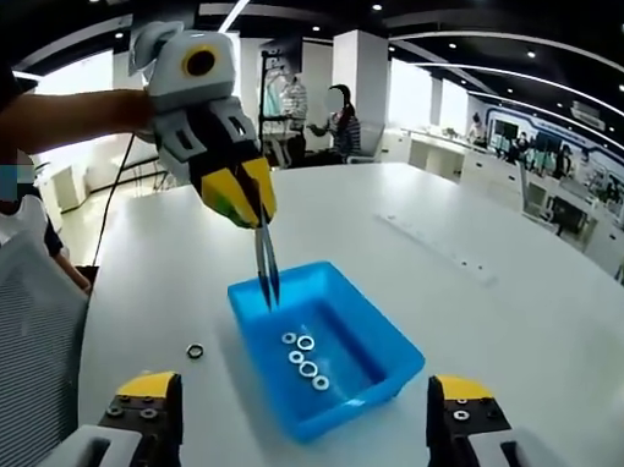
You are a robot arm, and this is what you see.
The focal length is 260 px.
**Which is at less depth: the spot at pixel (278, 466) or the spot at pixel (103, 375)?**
The closer one is the spot at pixel (278, 466).

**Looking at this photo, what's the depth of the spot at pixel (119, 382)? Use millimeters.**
Around 176 millimetres.

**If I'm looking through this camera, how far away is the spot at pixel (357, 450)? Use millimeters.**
Roughly 149 millimetres from the viewpoint.

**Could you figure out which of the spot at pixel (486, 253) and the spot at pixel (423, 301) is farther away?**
The spot at pixel (486, 253) sits farther back.

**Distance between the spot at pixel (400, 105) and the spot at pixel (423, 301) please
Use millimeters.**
5305 millimetres or so.

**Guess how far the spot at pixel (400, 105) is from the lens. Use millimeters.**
I'd say 4574 millimetres.

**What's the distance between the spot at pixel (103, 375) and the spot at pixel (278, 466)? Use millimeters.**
My estimate is 206 millimetres.

